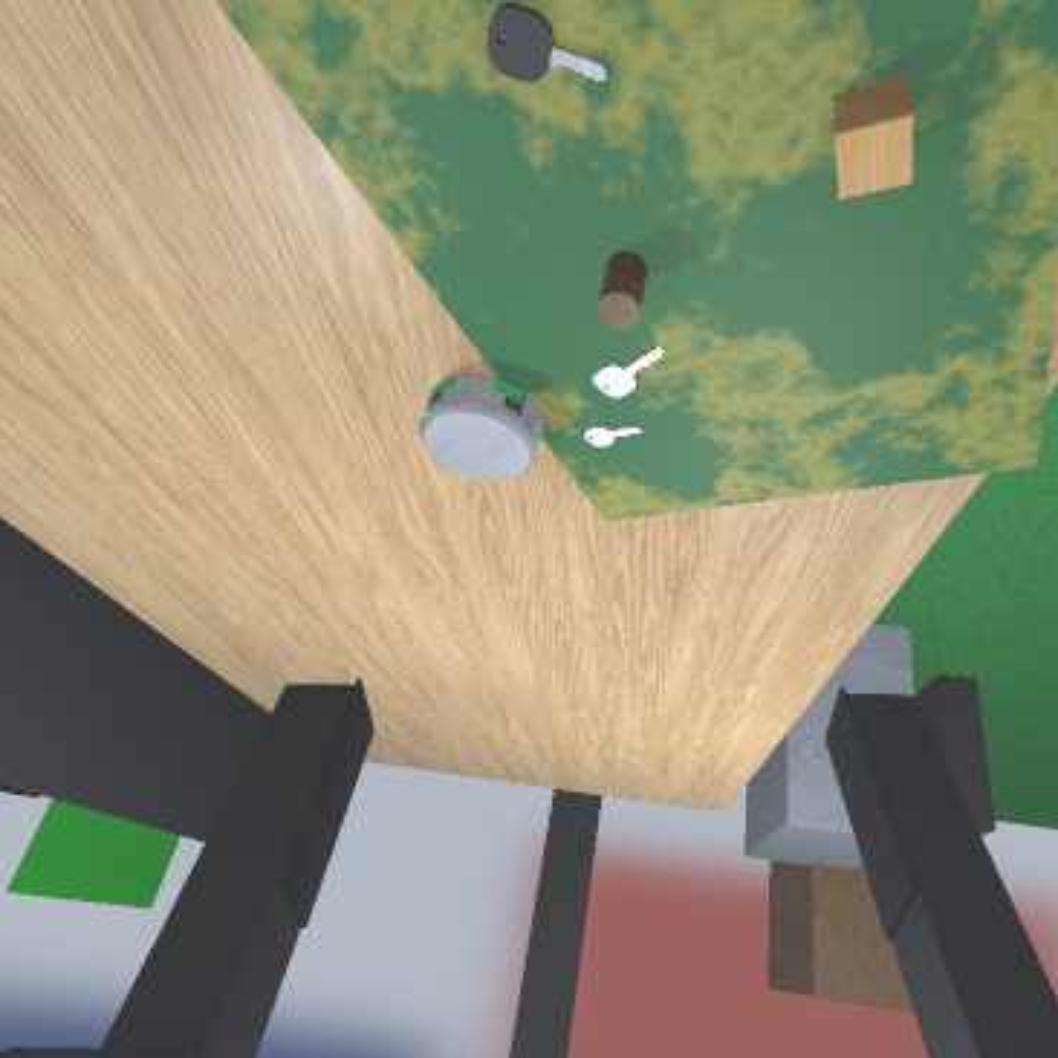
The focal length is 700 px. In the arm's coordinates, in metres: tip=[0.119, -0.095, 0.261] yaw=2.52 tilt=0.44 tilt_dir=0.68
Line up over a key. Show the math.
Key: pixel (533, 47)
Spot straight below the gripper: (698, 15)
Gap right in the picture: about -0.069 m
Gap up in the picture: about -0.015 m
Picture right, in the arm's axes = (cos(yaw), sin(yaw)) = (cos(2.52), sin(2.52)) = (-0.813, 0.582)
Picture up, in the arm's axes = (-sin(yaw), cos(yaw)) = (-0.582, -0.813)
Move = gap right * picture right + gap up * picture up = -0.069 * (-0.813, 0.582) + (-0.015) * (-0.582, -0.813) = (0.065, -0.028) m
Target = tip + move = (0.119, -0.095) + (0.065, -0.028) = (0.184, -0.123) m
Distance to move = sqrt(0.065^2 + (-0.028)^2) = 0.071 m
Lined up already (within 0.02 m)? 0.071 >= 0.02, so no
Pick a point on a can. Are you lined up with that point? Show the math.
Can: pixel (481, 426)
Spot straight below the gripper: (698, 15)
Gap right in the picture: about -0.119 m
Gap up in the picture: about -0.236 m
Picture right, in the arm's axes = (cos(yaw), sin(yaw)) = (cos(2.52), sin(2.52)) = (-0.813, 0.582)
Picture up, in the arm's axes = (-sin(yaw), cos(yaw)) = (-0.582, -0.813)
Move = gap right * picture right + gap up * picture up = -0.119 * (-0.813, 0.582) + (-0.236) * (-0.582, -0.813) = (0.234, 0.123) m
Target = tip + move = (0.119, -0.095) + (0.234, 0.123) = (0.353, 0.028) m
Distance to move = sqrt(0.234^2 + 0.123^2) = 0.264 m
Lined up (within 0.02 m)? 0.264 >= 0.02, so no
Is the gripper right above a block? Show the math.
Block: pixel (874, 137)
Spot straight below the gripper: (698, 15)
Gap right in the picture: about 0.078 m
Gap up in the picture: about -0.027 m
Picture right, in the arm's axes = (cos(yaw), sin(yaw)) = (cos(2.52), sin(2.52)) = (-0.813, 0.582)
Picture up, in the arm's axes = (-sin(yaw), cos(yaw)) = (-0.582, -0.813)
Move = gap right * picture right + gap up * picture up = 0.078 * (-0.813, 0.582) + (-0.027) * (-0.582, -0.813) = (-0.048, 0.067) m
Target = tip + move = (0.119, -0.095) + (-0.048, 0.067) = (0.071, -0.028) m
Distance to move = sqrt((-0.048)^2 + 0.067^2) = 0.082 m
Lined up (within 0.02 m)? 0.082 >= 0.02, so no
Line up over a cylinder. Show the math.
Cylinder: pixel (622, 290)
Spot straight below the gripper: (698, 15)
Gap right in the picture: about -0.024 m
Gap up in the picture: about -0.114 m
Picture right, in the arm's axes = (cos(yaw), sin(yaw)) = (cos(2.52), sin(2.52)) = (-0.813, 0.582)
Picture up, in the arm's axes = (-sin(yaw), cos(yaw)) = (-0.582, -0.813)
Move = gap right * picture right + gap up * picture up = -0.024 * (-0.813, 0.582) + (-0.114) * (-0.582, -0.813) = (0.086, 0.079) m
Target = tip + move = (0.119, -0.095) + (0.086, 0.079) = (0.205, -0.016) m
Distance to move = sqrt(0.086^2 + 0.079^2) = 0.117 m
Lined up already (within 0.02 m)? 0.117 >= 0.02, so no
